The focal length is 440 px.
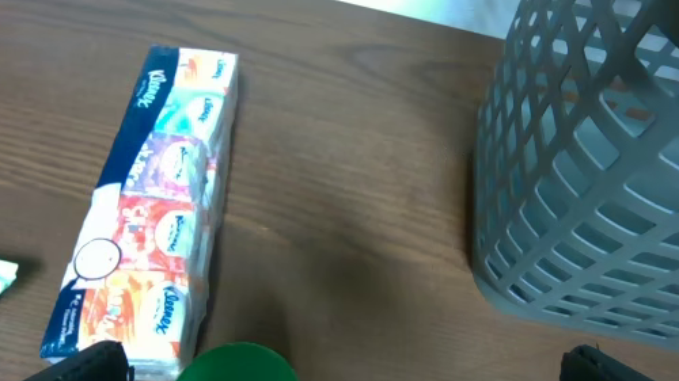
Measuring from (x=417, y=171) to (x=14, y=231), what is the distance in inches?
13.05

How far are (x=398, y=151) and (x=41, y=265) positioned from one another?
1.010ft

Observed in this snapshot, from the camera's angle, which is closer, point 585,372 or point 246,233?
point 585,372

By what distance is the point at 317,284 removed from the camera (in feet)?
1.107

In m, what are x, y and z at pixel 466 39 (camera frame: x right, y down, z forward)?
(0.157, -0.186, 0.553)

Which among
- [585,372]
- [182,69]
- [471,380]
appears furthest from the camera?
[182,69]

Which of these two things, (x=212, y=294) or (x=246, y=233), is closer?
(x=212, y=294)

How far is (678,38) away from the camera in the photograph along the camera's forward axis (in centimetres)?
14.3

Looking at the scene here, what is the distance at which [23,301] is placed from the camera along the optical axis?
0.981 ft

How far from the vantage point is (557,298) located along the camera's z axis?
279 mm

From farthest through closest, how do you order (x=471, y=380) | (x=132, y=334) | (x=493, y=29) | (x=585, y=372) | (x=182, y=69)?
1. (x=493, y=29)
2. (x=182, y=69)
3. (x=471, y=380)
4. (x=132, y=334)
5. (x=585, y=372)

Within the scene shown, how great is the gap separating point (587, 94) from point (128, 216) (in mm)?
267

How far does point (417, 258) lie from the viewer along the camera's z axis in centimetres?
36.3

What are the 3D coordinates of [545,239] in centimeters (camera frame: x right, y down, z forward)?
(11.6, 2.8, 24.4)

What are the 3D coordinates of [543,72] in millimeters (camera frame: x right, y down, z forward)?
(117, -67, 253)

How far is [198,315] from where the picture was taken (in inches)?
11.27

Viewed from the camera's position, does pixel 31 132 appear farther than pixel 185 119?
Yes

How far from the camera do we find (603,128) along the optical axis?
0.602ft

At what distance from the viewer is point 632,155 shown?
0.176 m

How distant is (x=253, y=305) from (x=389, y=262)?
0.113 meters

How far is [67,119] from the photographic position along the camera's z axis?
395 mm

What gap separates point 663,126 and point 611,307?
0.156 metres

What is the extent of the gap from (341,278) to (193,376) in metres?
0.152
